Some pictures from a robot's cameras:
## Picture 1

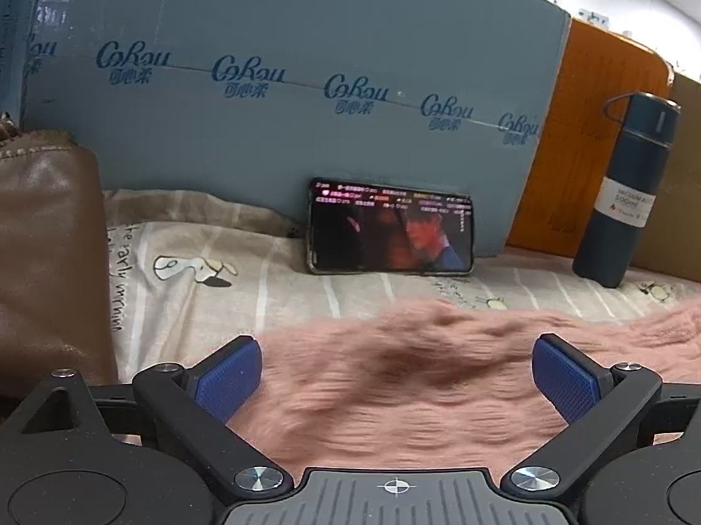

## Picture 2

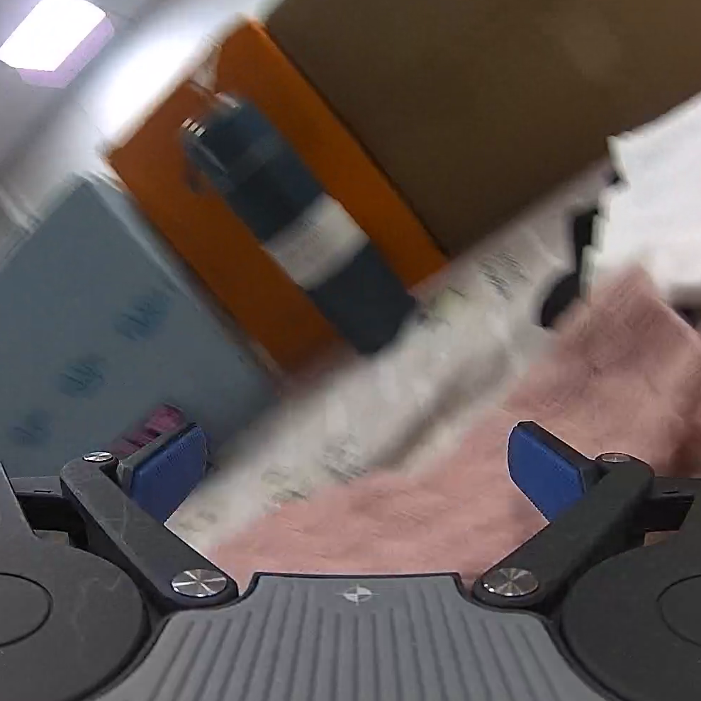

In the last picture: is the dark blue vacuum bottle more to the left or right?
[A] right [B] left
[B]
